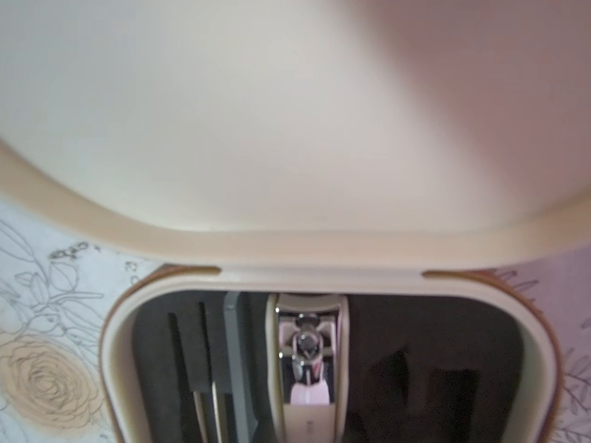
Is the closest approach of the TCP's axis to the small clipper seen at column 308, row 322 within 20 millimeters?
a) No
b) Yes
a) No
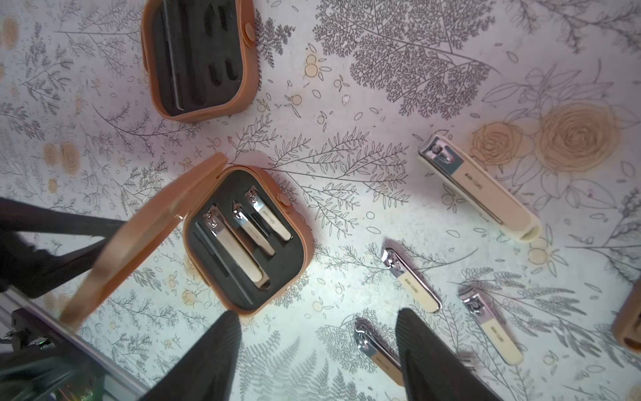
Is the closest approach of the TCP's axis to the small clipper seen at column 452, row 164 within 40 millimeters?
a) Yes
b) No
b) No
